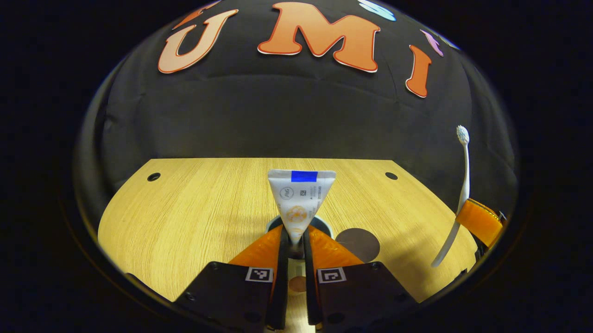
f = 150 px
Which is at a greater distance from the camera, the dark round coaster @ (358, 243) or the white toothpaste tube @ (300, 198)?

dark round coaster

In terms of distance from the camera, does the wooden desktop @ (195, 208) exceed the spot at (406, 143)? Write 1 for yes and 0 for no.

0

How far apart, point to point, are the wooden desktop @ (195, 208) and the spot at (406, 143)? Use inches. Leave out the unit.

32.4

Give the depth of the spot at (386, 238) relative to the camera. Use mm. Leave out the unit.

241

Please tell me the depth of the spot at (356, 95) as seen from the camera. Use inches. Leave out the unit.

16.1

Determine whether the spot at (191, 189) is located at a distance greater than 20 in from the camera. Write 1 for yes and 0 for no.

0

